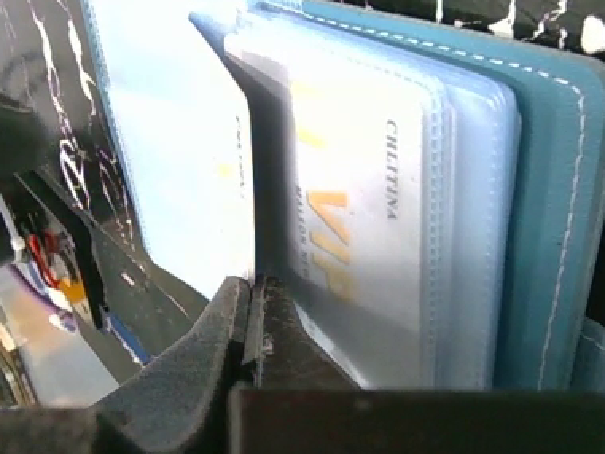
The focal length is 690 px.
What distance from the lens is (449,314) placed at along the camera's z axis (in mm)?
114

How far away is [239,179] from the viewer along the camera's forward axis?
0.474 ft

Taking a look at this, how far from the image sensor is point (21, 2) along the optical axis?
0.264 metres

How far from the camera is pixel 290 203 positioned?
0.450 feet

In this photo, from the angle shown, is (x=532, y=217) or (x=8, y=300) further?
(x=8, y=300)

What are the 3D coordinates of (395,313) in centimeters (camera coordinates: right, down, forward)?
(1.6, 1.5, 12.4)

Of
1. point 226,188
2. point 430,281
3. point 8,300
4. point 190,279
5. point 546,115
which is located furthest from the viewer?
point 8,300

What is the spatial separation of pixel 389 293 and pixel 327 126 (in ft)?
0.103

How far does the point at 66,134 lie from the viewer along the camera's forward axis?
28.9 cm

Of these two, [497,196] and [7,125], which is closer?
[497,196]

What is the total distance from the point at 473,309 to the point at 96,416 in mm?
81

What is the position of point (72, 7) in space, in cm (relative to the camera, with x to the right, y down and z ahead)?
(-7.6, -7.3, 22.4)

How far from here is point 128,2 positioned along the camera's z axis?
0.170 m

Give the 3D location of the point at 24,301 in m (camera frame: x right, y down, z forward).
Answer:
(-0.232, 0.062, 0.572)

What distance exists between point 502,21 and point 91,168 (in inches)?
8.37

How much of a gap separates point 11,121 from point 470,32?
11.8 centimetres

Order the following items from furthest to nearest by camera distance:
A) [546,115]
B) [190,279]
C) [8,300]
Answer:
[8,300] → [190,279] → [546,115]

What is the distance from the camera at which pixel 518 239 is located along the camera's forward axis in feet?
0.336

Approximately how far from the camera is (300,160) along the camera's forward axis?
129 millimetres

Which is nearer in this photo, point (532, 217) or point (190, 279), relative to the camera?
point (532, 217)

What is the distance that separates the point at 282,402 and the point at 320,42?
0.296ft

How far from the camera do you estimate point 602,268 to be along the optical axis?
0.102 m

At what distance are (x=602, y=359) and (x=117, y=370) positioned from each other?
0.335 meters
